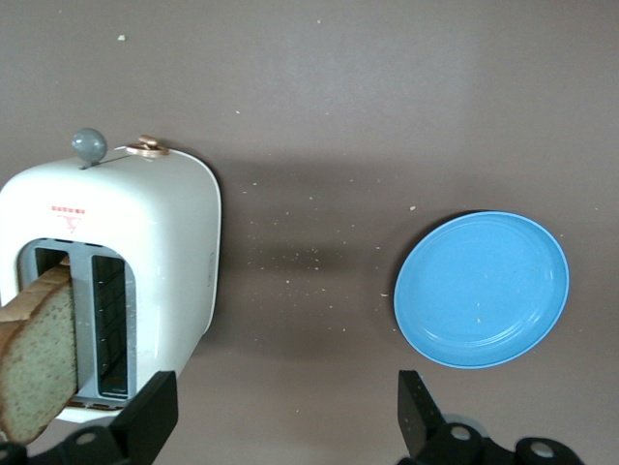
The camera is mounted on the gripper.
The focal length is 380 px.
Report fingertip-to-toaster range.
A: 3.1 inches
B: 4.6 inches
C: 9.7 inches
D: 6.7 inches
D
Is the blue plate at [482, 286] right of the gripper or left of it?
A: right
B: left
A
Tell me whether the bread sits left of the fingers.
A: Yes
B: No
A
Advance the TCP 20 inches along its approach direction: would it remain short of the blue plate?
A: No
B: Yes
A
